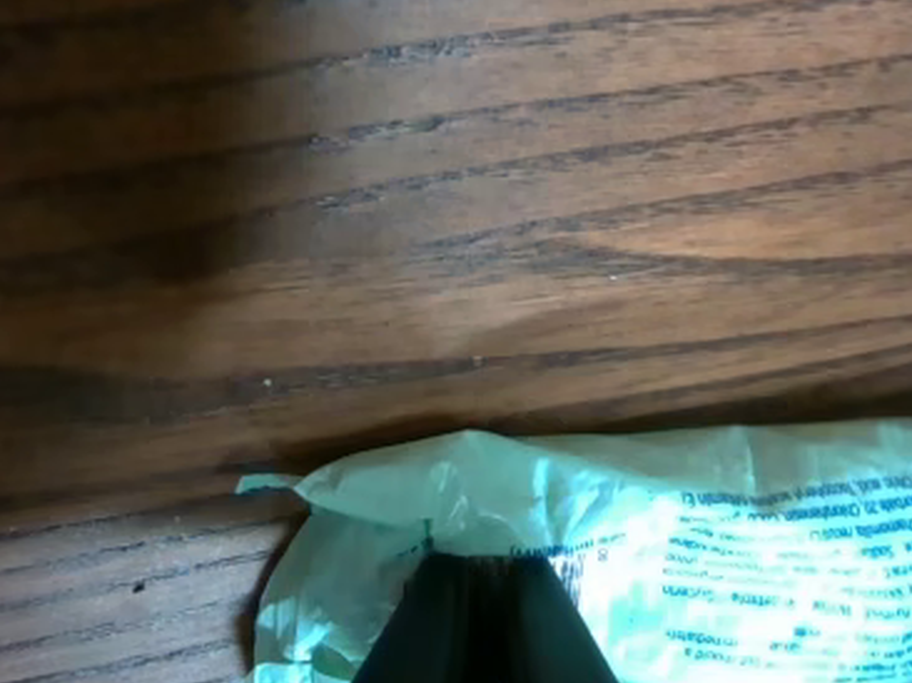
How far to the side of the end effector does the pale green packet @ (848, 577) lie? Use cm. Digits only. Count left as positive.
-4.9
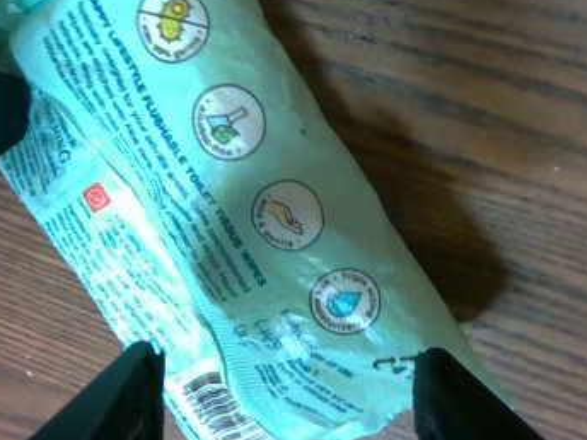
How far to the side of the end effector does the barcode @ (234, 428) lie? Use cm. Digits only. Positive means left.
1.5
